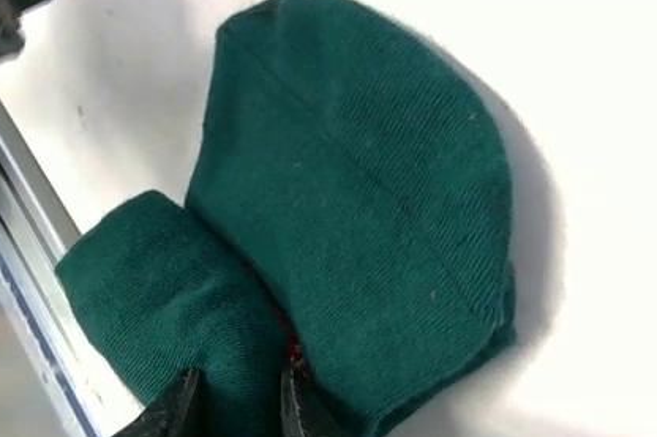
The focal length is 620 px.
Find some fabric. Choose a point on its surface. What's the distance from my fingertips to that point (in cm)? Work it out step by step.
Where the fingertips would meet: pixel (243, 381), depth ≈ 14.9 cm
Fabric: pixel (352, 177), depth ≈ 12.1 cm
Forward = object depth − fingertip depth = 12.1 − 14.9 = -2.8 cm
Right of the fingertips ≈ 2.2 cm
Down from the fingertips ≈ -4.3 cm
Distance = √(forward² + right² + down²) = √((-2.8)² + 2.2² + (-4.3)²) = 5.6 cm
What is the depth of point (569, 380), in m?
0.105
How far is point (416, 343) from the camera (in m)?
0.117
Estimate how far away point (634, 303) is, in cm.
9.4
